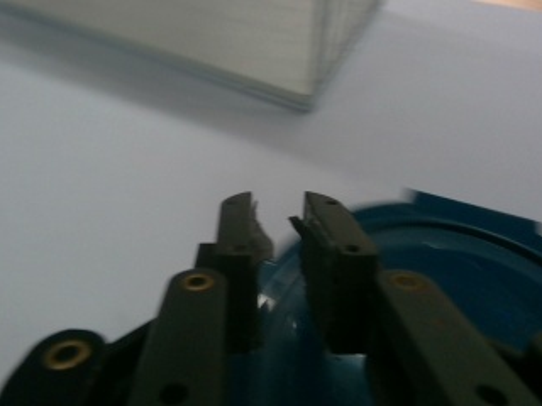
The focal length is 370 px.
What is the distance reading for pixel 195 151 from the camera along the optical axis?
26.6 centimetres

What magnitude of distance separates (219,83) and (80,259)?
0.577ft

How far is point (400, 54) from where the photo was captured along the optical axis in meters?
0.317

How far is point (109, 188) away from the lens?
0.249 m

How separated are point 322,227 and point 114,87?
28.2 centimetres

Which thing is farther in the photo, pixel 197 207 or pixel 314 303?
pixel 197 207

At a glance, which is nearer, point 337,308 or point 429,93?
point 337,308

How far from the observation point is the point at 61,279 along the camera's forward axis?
21.3cm

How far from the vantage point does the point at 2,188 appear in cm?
24.9

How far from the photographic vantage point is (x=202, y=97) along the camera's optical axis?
11.66 inches

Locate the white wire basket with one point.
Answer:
(227, 43)

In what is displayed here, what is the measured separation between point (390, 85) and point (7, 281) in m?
0.303

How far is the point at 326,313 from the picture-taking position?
0.268 ft

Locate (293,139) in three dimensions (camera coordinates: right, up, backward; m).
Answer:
(0.016, 0.046, -0.270)

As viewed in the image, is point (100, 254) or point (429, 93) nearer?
point (100, 254)

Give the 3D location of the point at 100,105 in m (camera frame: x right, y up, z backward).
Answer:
(-0.140, 0.080, -0.294)

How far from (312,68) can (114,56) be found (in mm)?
184

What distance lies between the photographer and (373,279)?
3.04 inches
